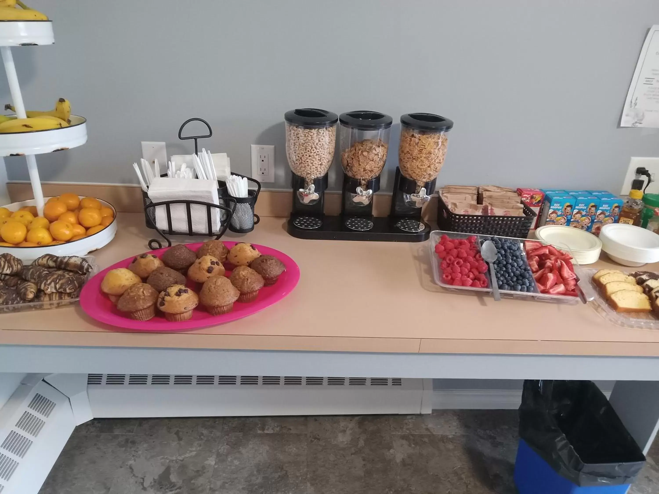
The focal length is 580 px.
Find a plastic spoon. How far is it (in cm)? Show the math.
Location: (490, 261)
Opposite edges: (486, 240), (497, 301)
Apparent size = √((497 − 486)² + (301 − 240)²) = 62 px
Real size ≈ 15.2 cm
Distance = focal length × real size / apparent size = 580 × 15.2 / 62 = 142.2 cm
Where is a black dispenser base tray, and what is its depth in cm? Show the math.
Location: (347, 233)
Opposite edges: (288, 226), (429, 232)
Apparent size = √((429 − 288)² + (232 − 226)²) = 141 px
Real size ≈ 38.4 cm
Distance = focal length × real size / apparent size = 580 × 38.4 / 141 = 158.0 cm
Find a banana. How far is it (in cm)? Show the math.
Location: (57, 112)
Opposite edges: (5, 109), (70, 110)
Apparent size = √((70 − 5)² + (110 − 109)²) = 65 px
Real size ≈ 15.7 cm
Distance = focal length × real size / apparent size = 580 × 15.7 / 65 = 140.1 cm
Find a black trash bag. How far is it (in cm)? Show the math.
Location: (578, 433)
Opposite edges: (524, 389), (634, 477)
Apparent size = √((634 − 524)² + (477 − 389)²) = 141 px
Real size ≈ 38.0 cm
Distance = focal length × real size / apparent size = 580 × 38.0 / 141 = 156.3 cm
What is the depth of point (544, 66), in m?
1.529
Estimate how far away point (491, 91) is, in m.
1.555
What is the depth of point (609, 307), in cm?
131.4
